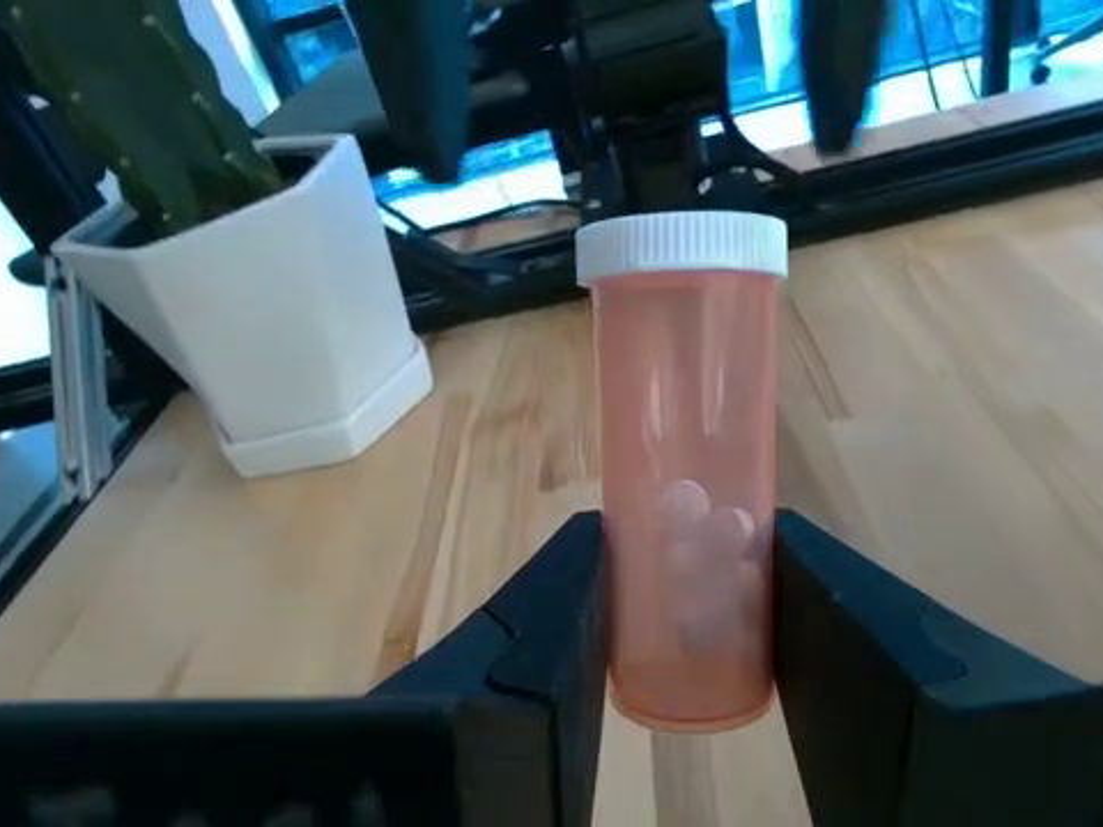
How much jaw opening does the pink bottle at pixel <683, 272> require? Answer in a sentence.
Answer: A grasp on the pink bottle at pixel <683, 272> requires a jaw opening of about 2.2cm.
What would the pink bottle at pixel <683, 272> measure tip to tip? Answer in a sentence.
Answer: Along its longest axis, the pink bottle at pixel <683, 272> measures 6.2cm.
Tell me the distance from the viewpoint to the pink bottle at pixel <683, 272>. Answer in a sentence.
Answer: The distance between the lens and the pink bottle at pixel <683, 272> is 8.7cm.
